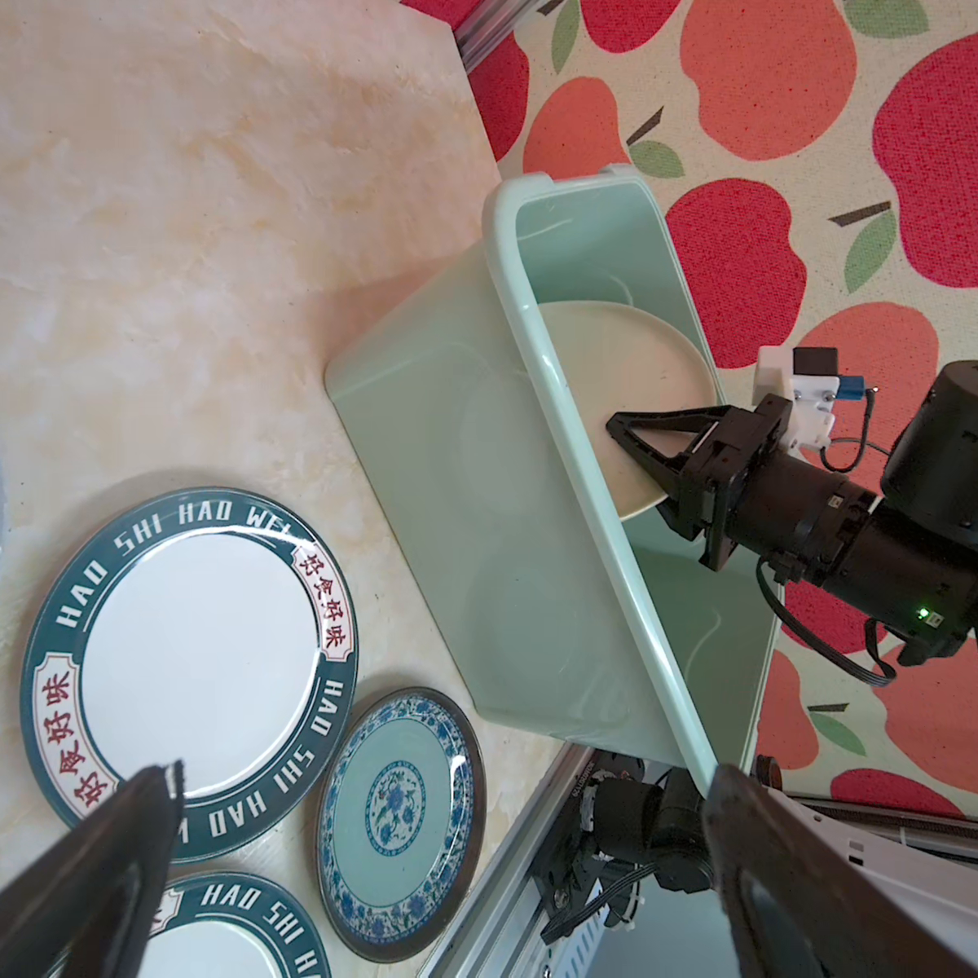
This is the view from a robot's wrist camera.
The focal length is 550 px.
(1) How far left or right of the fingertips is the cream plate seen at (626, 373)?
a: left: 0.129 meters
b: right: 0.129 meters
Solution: b
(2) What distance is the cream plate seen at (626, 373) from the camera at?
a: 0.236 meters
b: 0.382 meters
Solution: b
